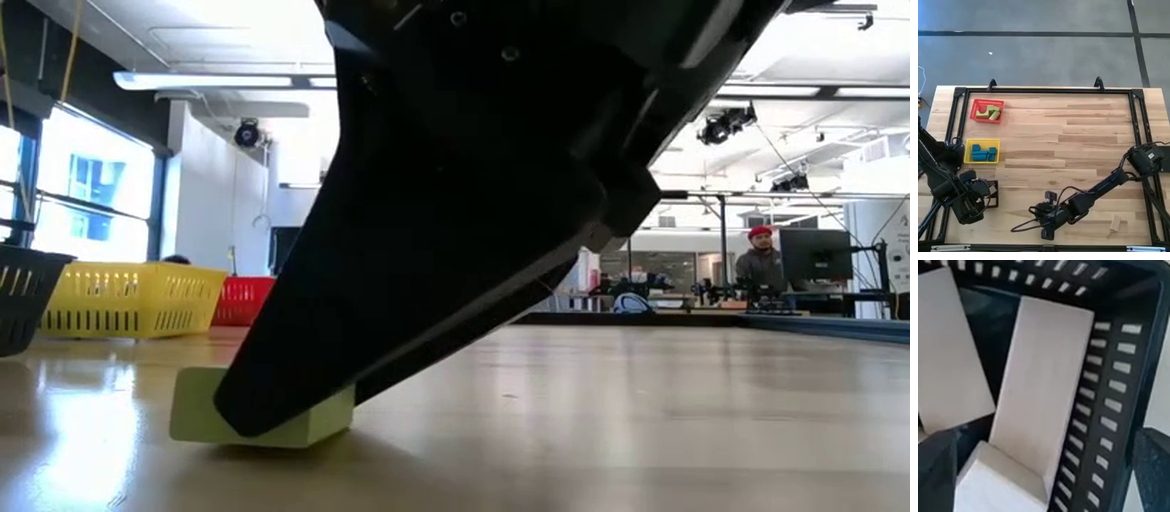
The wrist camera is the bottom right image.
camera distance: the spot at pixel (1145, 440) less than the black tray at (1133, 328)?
yes

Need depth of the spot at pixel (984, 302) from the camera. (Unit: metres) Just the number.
0.188

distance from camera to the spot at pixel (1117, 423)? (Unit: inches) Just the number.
6.3

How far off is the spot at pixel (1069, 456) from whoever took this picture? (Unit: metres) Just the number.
0.189

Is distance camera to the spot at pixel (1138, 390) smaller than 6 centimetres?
no

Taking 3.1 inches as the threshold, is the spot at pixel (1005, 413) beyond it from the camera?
yes

